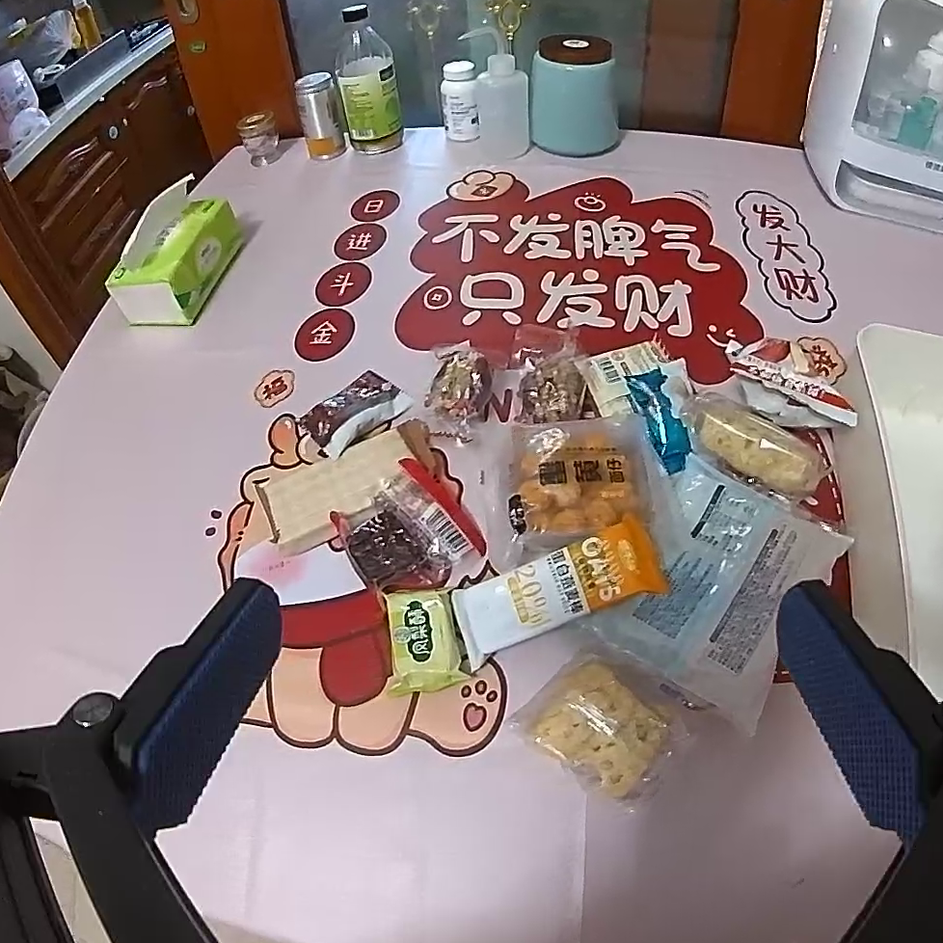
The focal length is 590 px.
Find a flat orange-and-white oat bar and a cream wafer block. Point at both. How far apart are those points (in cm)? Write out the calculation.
Flat orange-and-white oat bar: pixel (571, 589), depth ≈ 31.7 cm
Cream wafer block: pixel (335, 502), depth ≈ 37.8 cm
Offset across the image ≈ 15.6 cm
Depth offset = 37.8 − 31.7 = 6.1 cm
Distance = √(offset across the image² + depth offset²) = √(15.6² + 6.1²) = 16.8 cm
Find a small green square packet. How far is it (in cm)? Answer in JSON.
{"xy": [423, 637], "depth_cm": 32.4}
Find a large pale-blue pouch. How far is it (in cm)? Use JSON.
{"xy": [730, 584], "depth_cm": 32.3}
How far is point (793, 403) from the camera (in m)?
0.37
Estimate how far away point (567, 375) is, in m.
0.43
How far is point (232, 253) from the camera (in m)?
0.56
